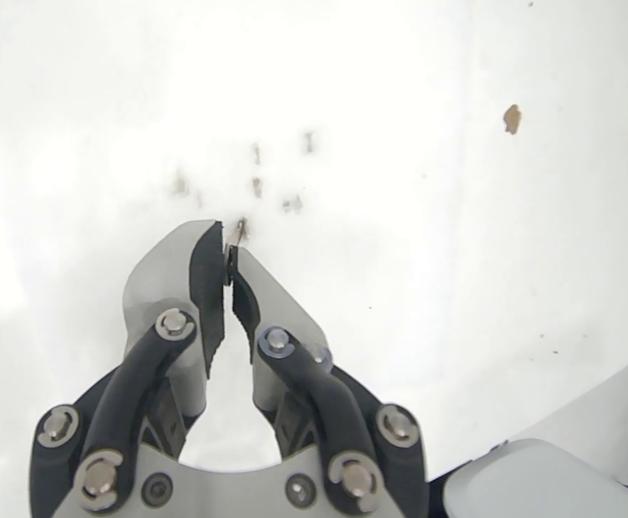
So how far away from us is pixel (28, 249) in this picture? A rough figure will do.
I'd say 11cm.
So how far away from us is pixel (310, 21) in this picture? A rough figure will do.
I'd say 13cm.
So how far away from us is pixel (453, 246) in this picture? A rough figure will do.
I'd say 20cm.
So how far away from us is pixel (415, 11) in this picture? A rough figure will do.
I'd say 15cm.
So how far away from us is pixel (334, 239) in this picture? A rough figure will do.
I'd say 16cm.
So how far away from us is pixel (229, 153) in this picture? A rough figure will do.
I'd say 13cm.
